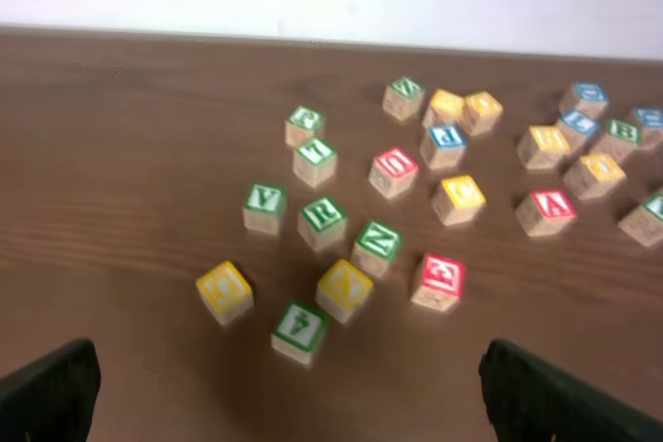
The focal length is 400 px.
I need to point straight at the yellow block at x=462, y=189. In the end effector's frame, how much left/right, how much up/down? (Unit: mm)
Right: 154 mm, then down: 56 mm.
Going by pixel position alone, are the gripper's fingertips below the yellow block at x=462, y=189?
Yes.
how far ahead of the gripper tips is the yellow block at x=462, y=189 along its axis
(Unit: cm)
25.4 cm.
